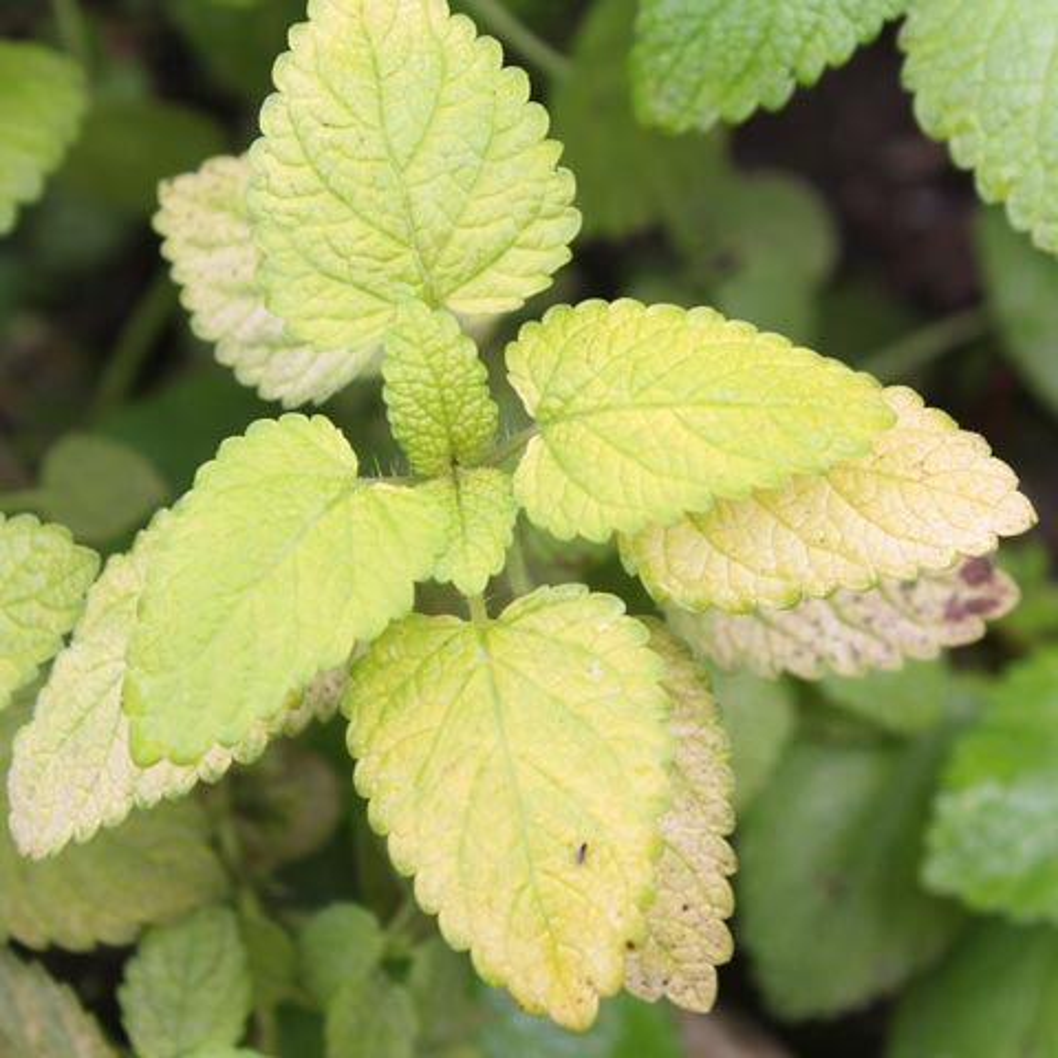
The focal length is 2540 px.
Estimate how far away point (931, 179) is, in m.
0.47
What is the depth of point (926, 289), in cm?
46.5
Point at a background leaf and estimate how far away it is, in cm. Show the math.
Pixel: (840, 876)
Endpoints: (818, 1015), (860, 746)
Apparent span = √((860 - 818)² + (1015 - 746)²) = 272 px
Physical span ≈ 4.2 cm
Distance = focal length × physical span / apparent span = 2540 × 4.2 / 272 = 39.2 cm
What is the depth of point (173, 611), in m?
0.26
